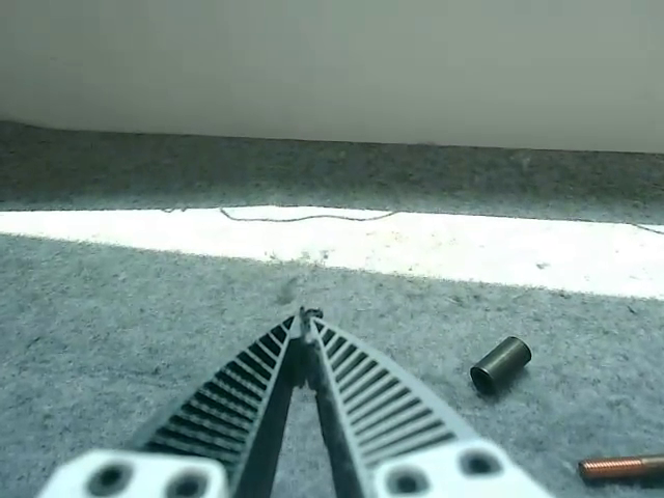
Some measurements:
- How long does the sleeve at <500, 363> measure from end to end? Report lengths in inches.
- 1.5 in end to end.
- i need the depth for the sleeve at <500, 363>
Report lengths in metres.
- About 0.264 m from the camera.
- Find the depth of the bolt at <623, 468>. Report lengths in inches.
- Depth: 9.0 in.
